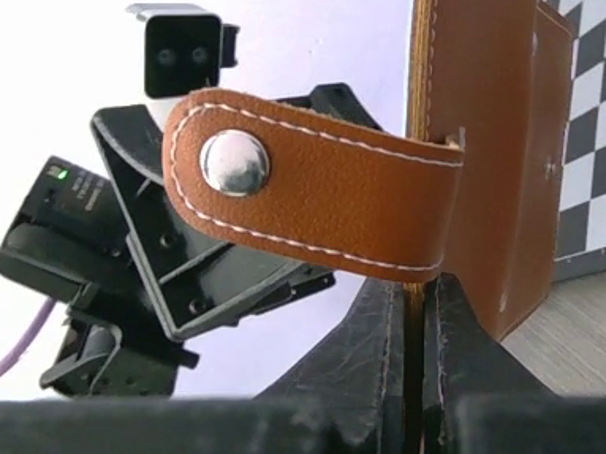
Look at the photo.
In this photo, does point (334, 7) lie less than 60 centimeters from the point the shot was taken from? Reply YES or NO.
NO.
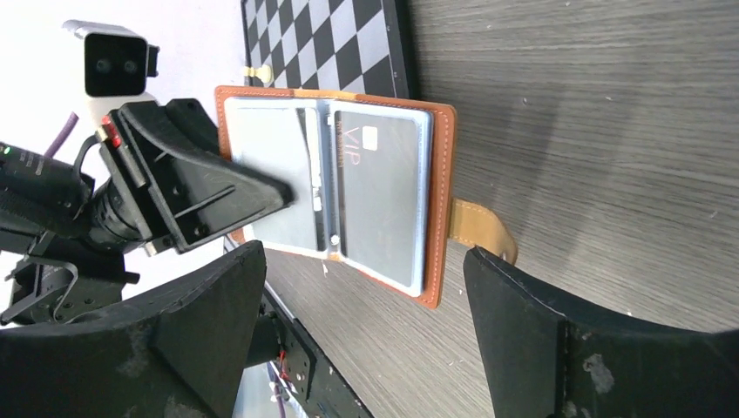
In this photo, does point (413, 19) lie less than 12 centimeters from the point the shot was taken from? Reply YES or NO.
NO.
